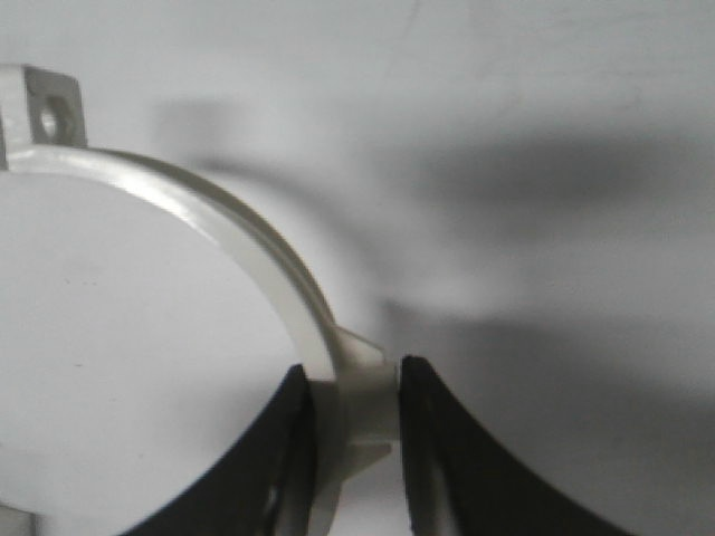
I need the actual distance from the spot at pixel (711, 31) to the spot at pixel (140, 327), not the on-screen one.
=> 17.9cm
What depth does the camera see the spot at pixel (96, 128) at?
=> 16.5cm
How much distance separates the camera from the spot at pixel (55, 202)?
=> 16.8cm
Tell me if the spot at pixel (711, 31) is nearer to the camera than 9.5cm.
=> no
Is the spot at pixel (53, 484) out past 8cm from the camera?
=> yes
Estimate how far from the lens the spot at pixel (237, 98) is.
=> 16.0cm
